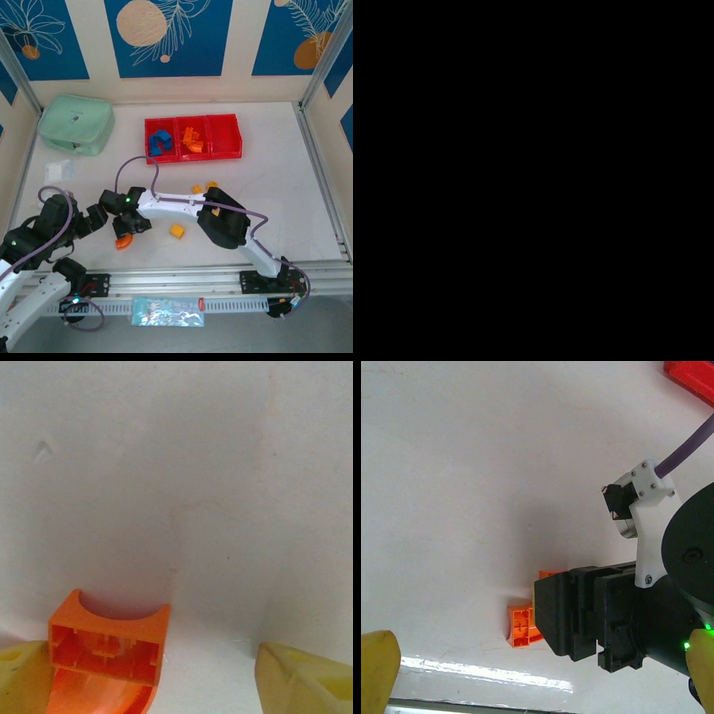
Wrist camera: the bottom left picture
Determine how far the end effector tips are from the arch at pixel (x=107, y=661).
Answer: 1.5 cm
